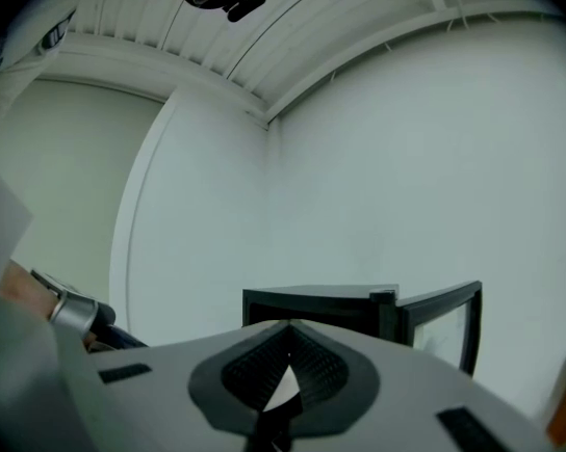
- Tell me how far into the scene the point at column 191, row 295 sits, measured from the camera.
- Around 30.8 in
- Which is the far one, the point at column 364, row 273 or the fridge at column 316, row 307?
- The point at column 364, row 273
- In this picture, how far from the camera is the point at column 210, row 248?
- Around 36.6 in
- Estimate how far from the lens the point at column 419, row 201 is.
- Around 22.5 in
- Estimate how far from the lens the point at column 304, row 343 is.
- Around 3.1 in
